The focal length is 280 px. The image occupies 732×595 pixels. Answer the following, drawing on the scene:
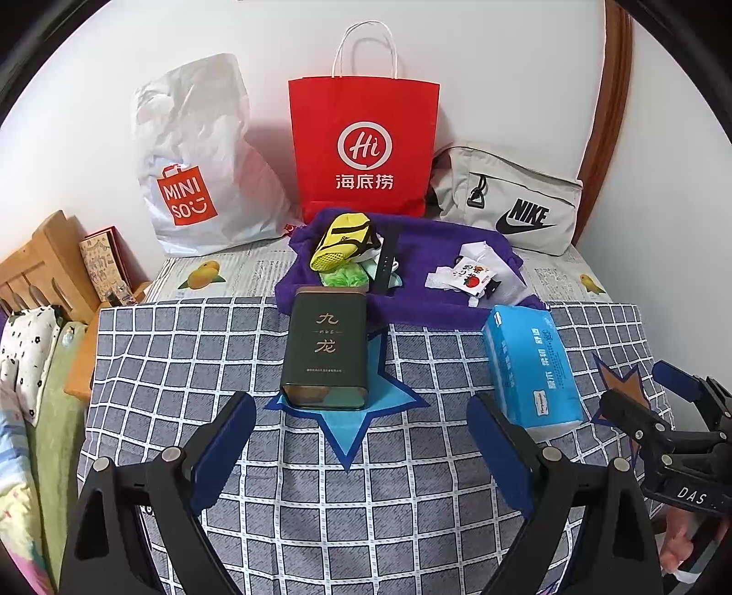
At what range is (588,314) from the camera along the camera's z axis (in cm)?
36.7

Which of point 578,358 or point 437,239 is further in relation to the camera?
point 437,239

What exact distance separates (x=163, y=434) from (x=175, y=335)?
13.7 cm

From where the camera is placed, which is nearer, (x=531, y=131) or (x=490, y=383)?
(x=490, y=383)

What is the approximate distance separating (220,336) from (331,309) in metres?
0.155

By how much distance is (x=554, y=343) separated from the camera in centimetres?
27.1

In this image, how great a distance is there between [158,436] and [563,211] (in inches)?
30.02

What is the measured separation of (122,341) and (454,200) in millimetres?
608

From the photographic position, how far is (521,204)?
43.0 centimetres

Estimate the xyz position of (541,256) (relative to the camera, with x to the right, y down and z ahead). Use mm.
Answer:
(373, -129, 487)

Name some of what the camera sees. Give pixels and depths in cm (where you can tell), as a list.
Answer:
- white Miniso bag (196,160): 28.8 cm
- purple towel (429,256): 44.2 cm
- wooden rack (40,265)
- yellow pouch (341,240): 38.2 cm
- strawberry tag (476,274): 37.7 cm
- grey Nike bag (508,202): 43.0 cm

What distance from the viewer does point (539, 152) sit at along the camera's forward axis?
1.609 ft

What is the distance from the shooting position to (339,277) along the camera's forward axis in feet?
1.211

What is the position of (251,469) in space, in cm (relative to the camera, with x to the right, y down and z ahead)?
(-10.8, 14.8, 23.1)

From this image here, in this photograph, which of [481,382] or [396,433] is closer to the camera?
[396,433]

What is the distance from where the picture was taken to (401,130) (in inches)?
14.26

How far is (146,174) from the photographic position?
0.289m

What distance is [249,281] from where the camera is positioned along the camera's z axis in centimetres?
40.1
